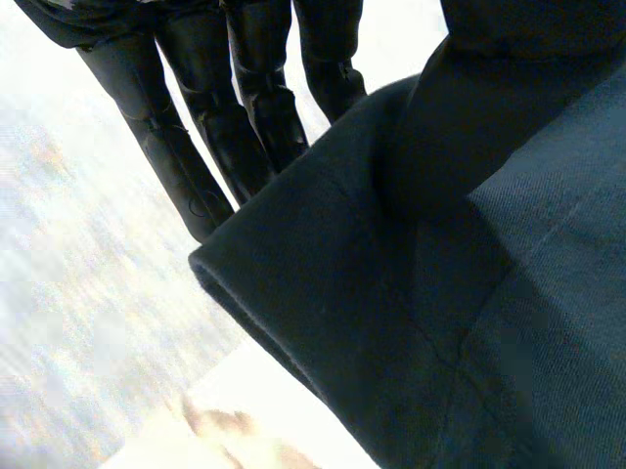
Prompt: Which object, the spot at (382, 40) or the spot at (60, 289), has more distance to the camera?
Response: The spot at (382, 40)

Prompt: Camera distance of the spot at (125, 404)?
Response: Around 580 millimeters

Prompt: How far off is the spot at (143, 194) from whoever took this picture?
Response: Around 565 millimeters

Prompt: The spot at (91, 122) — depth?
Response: Around 531 millimeters

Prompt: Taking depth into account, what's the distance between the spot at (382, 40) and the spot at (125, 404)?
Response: Around 748 millimeters

